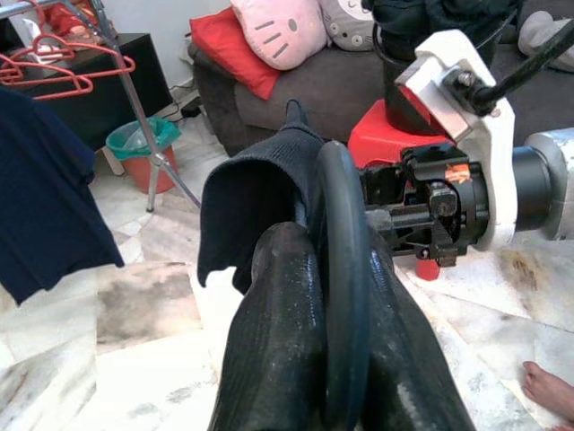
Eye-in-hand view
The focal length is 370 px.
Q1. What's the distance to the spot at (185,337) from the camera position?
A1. It's about 104.5 centimeters away.

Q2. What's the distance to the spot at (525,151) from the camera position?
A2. It's about 19.2 centimeters away.

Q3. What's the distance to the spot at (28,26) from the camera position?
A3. It's about 137.6 centimeters away.

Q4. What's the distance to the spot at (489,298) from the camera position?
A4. It's about 104.3 centimeters away.

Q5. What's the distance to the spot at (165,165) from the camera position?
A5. It's about 126.3 centimeters away.

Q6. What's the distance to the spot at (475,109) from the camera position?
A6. It's about 16.0 centimeters away.

